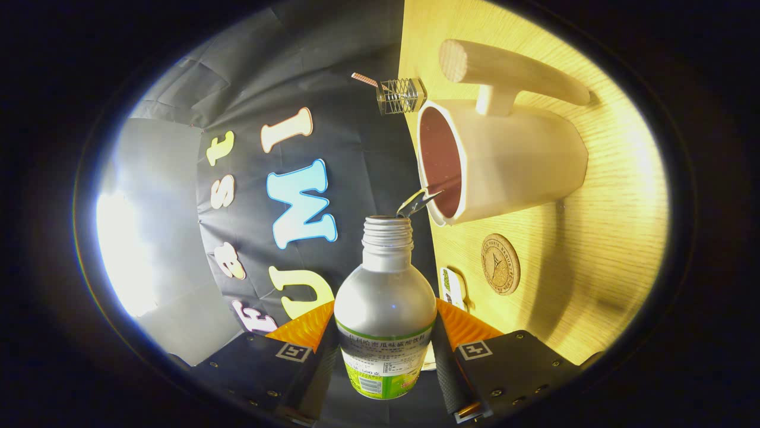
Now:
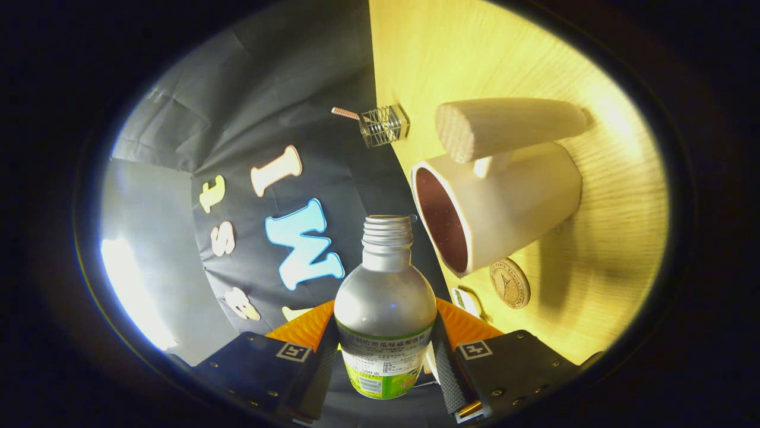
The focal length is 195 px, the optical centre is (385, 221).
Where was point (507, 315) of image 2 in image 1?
[492, 303]
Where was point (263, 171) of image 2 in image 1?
[274, 129]
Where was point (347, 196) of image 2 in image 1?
[353, 161]
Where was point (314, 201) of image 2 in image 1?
[320, 161]
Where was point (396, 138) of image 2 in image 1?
[411, 109]
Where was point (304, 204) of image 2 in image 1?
[309, 163]
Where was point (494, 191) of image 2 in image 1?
[494, 131]
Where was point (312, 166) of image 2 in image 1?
[322, 128]
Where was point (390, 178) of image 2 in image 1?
[399, 148]
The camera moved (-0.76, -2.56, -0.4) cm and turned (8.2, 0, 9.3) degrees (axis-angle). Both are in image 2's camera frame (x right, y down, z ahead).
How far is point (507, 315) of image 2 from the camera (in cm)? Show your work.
Match in image 1: (492, 303)
Lens distortion: too large to triangulate
Depth by eye ≈ 22.7 cm
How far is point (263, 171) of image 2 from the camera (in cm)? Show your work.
Match in image 1: (274, 129)
Lens distortion: too large to triangulate
Depth by eye ≈ 73.4 cm
